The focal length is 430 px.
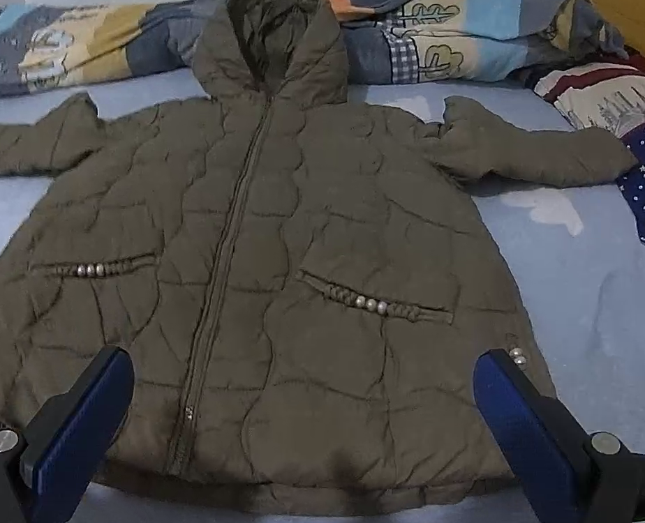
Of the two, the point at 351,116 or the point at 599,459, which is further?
the point at 351,116

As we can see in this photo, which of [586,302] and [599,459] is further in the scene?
[586,302]

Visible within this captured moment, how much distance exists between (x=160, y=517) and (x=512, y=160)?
20.98 inches

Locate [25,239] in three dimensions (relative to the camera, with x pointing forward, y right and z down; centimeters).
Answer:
(36.4, -30.3, -1.7)

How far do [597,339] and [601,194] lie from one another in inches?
11.82

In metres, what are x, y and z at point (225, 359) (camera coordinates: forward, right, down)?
(0.301, -0.069, 0.072)

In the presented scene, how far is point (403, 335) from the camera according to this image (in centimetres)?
32.5

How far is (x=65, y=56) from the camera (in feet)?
2.40

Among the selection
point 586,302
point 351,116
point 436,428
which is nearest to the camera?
point 436,428

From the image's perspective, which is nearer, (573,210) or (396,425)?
(396,425)

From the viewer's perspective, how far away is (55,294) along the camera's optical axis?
1.071 ft

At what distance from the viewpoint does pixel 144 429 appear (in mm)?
256

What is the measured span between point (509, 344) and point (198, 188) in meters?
0.34

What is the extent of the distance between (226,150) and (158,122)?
15.8 cm

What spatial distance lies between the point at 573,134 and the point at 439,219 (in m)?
0.40

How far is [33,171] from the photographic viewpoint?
492 mm

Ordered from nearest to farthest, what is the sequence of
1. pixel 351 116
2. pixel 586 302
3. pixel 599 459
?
pixel 599 459
pixel 586 302
pixel 351 116

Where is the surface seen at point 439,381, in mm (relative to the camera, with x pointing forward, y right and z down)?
(292, 83, 87)

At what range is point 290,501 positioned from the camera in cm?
25.3

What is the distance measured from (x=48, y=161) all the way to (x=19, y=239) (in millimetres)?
172

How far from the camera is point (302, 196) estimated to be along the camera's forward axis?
44.0 centimetres

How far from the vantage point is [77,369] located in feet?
0.92

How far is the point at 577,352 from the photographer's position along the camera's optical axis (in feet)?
1.11
